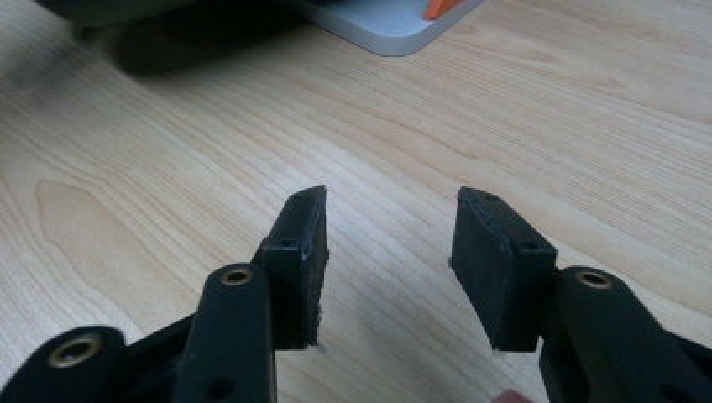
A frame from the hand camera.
[request] Compare the depth of pixel (516, 234) and pixel (309, 86); which is closer to the camera?
[reply] pixel (516, 234)
[request] i need the depth for pixel (699, 172)
(in cm)
[reply] About 16.2 cm.
[request] Which of pixel (329, 294) and pixel (696, 131) is at the greater distance from the camera?
[reply] Pixel (696, 131), by depth.
[request] distance from camera to pixel (157, 345)? (in cm)
[reply] That's 6.2 cm.
[request] What's the distance to pixel (61, 235) from the camera position? (in cm)
[reply] Depth: 14.4 cm.
[request] What distance separates pixel (699, 172) from pixel (157, 345)? (in cm)
[reply] Roughly 21.5 cm in a straight line.
